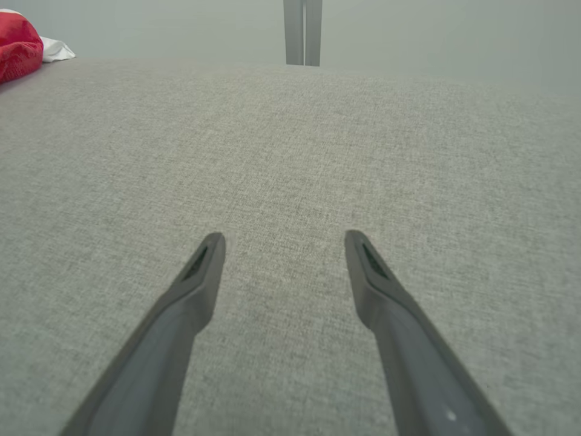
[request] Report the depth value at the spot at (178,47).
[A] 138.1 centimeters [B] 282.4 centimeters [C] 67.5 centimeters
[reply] C
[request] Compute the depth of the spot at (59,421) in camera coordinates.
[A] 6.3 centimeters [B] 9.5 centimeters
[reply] B
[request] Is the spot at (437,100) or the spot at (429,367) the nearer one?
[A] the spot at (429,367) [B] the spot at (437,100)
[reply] A
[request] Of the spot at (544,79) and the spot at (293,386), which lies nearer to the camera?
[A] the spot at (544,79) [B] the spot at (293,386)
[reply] B
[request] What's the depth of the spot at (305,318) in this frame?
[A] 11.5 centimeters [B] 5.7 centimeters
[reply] A
